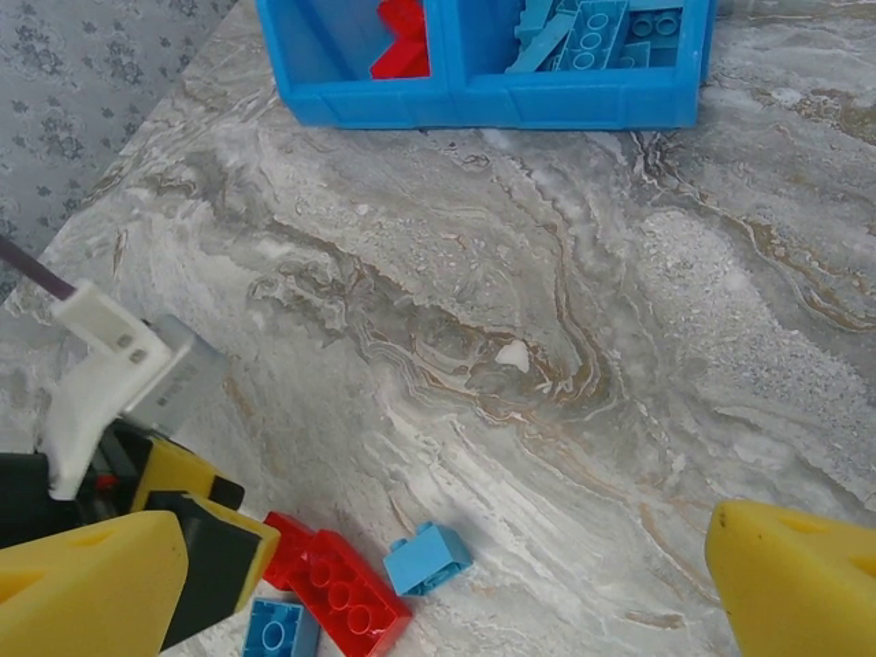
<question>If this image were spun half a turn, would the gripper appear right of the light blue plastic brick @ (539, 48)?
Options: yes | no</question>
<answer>yes</answer>
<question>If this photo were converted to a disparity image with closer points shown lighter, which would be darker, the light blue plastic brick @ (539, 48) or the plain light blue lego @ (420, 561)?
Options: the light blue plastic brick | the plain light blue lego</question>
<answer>the light blue plastic brick</answer>
